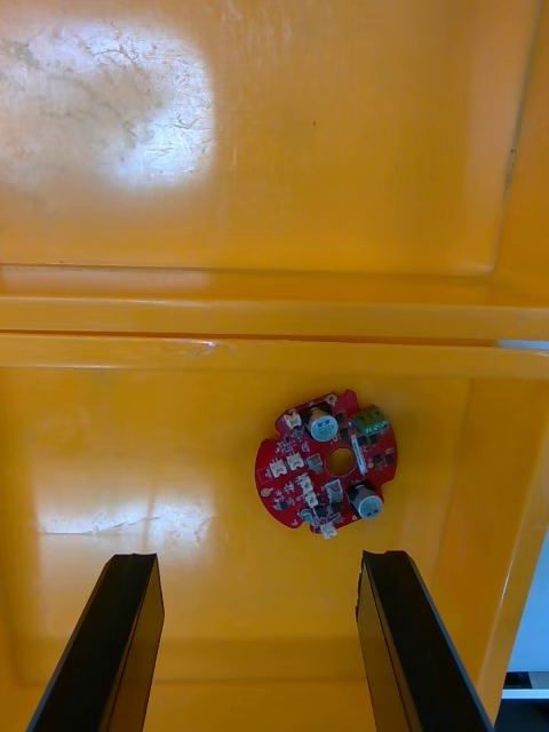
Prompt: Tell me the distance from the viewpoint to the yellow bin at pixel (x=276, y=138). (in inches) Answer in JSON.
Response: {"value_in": 9.0}

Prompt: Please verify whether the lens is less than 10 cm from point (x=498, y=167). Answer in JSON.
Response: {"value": false}

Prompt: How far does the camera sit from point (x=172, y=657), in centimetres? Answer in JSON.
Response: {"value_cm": 32.8}

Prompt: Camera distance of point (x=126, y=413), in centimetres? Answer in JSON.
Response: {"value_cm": 26.9}

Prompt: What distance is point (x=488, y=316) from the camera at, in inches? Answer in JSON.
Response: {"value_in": 7.6}

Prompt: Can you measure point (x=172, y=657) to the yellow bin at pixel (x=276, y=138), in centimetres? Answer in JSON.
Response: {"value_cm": 35.6}

